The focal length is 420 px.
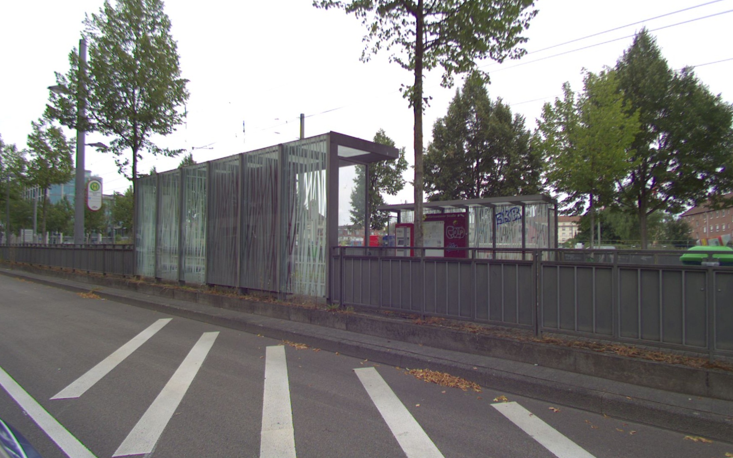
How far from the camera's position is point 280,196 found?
23.8 feet

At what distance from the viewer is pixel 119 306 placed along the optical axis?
9.44 meters

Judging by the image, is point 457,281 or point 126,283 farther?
point 126,283

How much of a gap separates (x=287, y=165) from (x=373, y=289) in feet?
9.25

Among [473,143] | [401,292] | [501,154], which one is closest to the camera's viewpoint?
[401,292]

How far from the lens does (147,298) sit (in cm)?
975

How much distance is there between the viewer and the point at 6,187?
24.5 metres

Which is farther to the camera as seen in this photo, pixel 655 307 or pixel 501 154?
pixel 501 154

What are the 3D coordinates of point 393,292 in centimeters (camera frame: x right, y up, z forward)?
(37, -83, 571)

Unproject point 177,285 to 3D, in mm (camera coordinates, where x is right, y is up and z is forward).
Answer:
(-4539, -1319, 9932)

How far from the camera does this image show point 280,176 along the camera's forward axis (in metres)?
7.25

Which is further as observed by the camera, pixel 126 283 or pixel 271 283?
pixel 126 283

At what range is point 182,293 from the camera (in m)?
8.98

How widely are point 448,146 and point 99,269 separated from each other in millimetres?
23646

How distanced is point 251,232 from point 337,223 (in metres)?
2.25

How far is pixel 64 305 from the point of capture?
947 cm

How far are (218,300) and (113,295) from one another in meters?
3.86

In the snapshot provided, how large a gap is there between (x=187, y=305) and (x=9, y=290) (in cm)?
867

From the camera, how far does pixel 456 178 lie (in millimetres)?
29179

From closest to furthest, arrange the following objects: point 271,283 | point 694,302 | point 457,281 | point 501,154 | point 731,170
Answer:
point 694,302 → point 457,281 → point 271,283 → point 731,170 → point 501,154

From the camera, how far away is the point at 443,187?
31976 mm

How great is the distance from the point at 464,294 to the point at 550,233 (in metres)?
11.8

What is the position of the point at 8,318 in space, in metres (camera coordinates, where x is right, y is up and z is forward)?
(-7.02, -1.70, 7.99)
